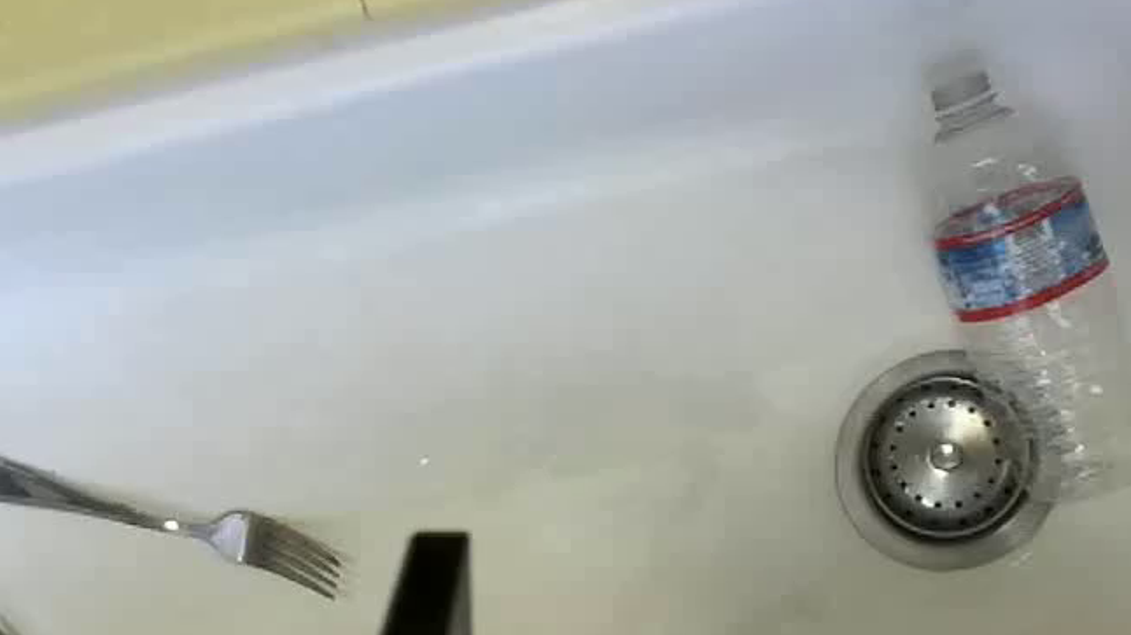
length estimate for the plastic bottle at <1019, 242>	21.3 cm.
gripper opening for the drain	9.5 cm.
3D dist the drain at <934, 438> to the plastic bottle at <1019, 242>	11.6 cm.
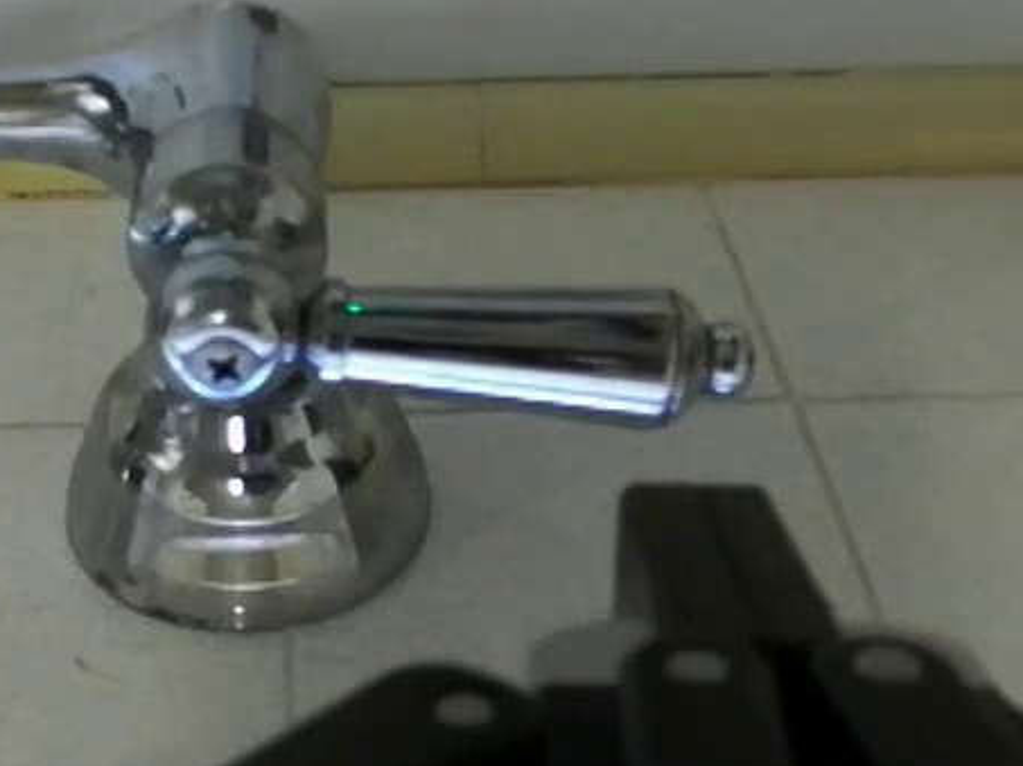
length estimate for the tap handle at <608, 355>	6.2 cm.
gripper opening for the tap handle at <608, 355>	1.6 cm.
